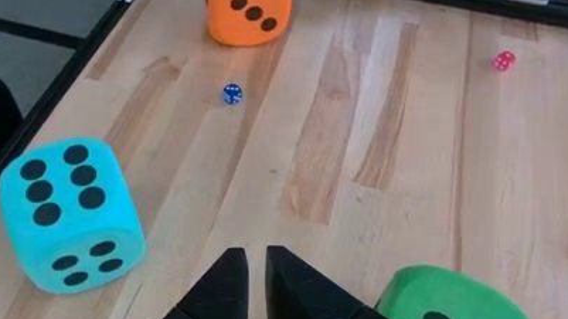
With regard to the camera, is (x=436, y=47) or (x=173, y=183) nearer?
(x=173, y=183)

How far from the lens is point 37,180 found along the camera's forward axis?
27.9cm

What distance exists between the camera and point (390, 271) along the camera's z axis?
35.6cm

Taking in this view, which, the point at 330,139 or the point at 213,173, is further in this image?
the point at 330,139

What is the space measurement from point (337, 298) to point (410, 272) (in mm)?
214

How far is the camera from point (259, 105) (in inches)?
17.64

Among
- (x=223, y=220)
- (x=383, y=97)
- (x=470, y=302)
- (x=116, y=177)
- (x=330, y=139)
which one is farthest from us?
(x=383, y=97)

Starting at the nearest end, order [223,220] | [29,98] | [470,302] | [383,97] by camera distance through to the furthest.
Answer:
1. [470,302]
2. [223,220]
3. [383,97]
4. [29,98]

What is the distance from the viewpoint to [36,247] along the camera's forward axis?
25.7 cm

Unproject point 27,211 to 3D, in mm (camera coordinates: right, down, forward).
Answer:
(-158, 32, 264)

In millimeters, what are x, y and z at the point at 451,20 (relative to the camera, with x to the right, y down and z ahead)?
(184, -154, 556)

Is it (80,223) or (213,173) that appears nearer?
(80,223)

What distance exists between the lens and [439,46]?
52.6 centimetres

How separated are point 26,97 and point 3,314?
146.5cm

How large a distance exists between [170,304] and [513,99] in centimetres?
37.9

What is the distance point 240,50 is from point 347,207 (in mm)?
212

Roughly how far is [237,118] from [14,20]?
1792 millimetres

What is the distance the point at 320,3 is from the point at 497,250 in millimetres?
332

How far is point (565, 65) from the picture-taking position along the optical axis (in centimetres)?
52.3

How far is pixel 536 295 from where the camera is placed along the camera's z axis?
0.358 m

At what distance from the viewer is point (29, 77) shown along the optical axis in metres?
1.597

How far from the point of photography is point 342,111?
454 mm

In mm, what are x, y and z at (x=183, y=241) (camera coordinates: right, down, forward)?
(-79, 64, 351)
